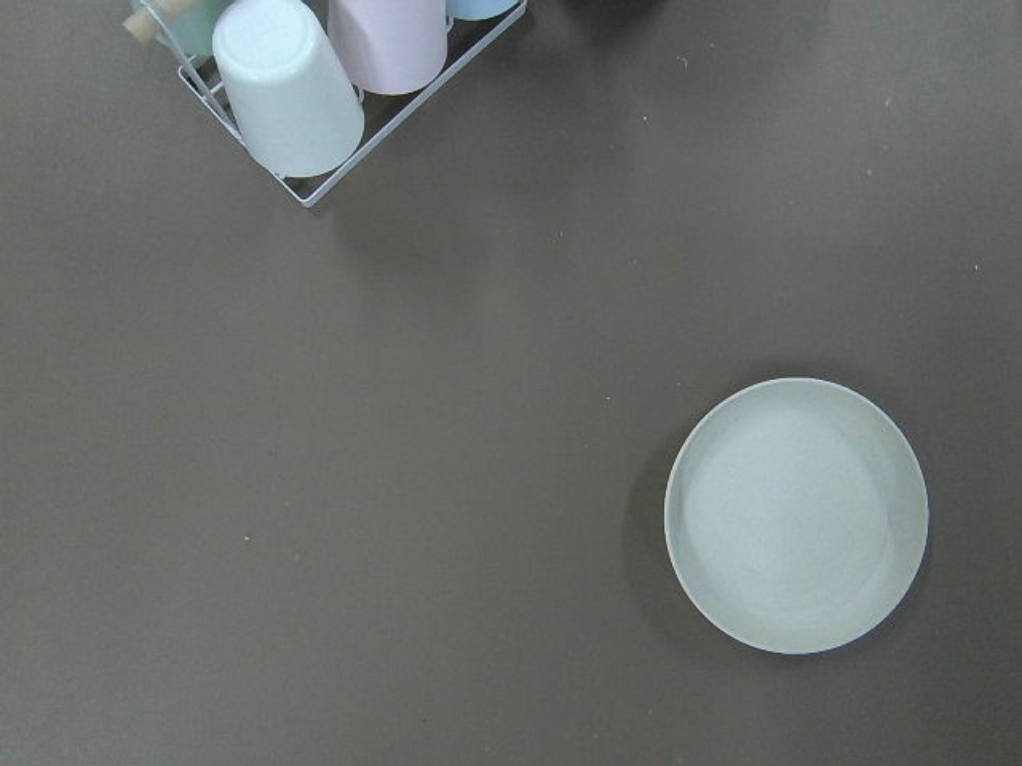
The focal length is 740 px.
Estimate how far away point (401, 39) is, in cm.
43.7
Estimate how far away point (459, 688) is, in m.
0.53
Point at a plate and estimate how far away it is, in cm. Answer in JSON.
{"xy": [797, 514], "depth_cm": 55.9}
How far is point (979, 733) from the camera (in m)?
0.57
